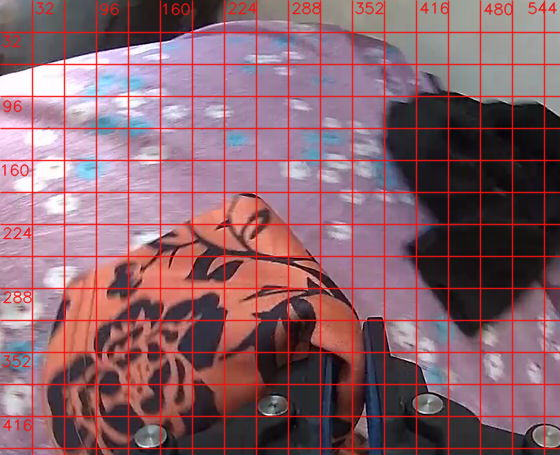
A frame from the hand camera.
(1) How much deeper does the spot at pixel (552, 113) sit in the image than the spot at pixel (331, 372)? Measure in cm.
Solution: about 35.4 centimeters
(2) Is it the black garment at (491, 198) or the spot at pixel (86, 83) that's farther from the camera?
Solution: the black garment at (491, 198)
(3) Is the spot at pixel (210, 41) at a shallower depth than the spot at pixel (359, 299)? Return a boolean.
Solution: false
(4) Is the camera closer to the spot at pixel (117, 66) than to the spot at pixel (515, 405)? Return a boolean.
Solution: false
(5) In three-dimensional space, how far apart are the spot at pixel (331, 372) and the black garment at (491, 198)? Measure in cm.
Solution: about 32.2 centimeters
